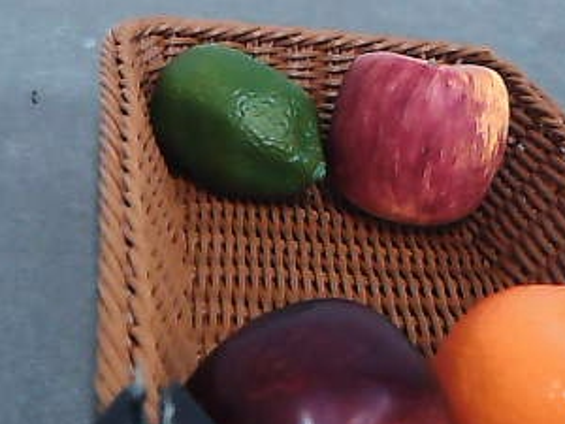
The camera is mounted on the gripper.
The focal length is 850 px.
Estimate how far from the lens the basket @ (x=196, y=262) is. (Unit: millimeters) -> 334
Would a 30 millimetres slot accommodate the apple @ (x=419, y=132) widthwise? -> No.
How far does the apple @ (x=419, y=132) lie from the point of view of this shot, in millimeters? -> 332
